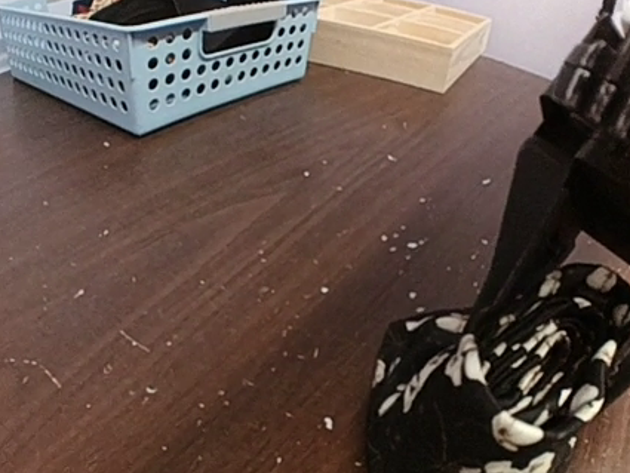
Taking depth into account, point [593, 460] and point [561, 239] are 9.2 cm apart.
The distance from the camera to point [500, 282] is 13.4 cm.
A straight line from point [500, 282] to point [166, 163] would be 24.8 cm long.
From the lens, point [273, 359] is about 19.5 cm away.
